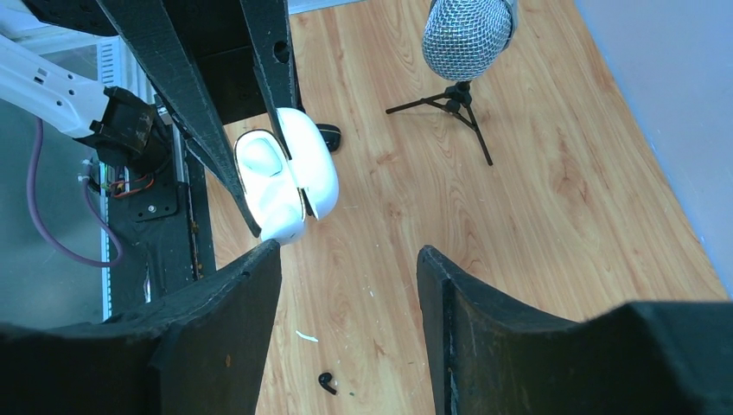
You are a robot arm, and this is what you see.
- Is the microphone @ column 472, row 25 left or right of the robot hand?
A) left B) right
- B) right
- Relative to my fingertips, how far to the side is the charging case @ column 286, row 185?
A) 2.7 cm to the right B) 2.7 cm to the left
- B) 2.7 cm to the left
- how far forward along the gripper's axis is the microphone @ column 472, row 25 relative to the finger tips
A) 10.7 cm B) 4.5 cm C) 6.9 cm
- A) 10.7 cm
- What's the along-axis gap between the gripper tips and the charging case @ column 286, row 185 in centimeters?
- 2.8 cm
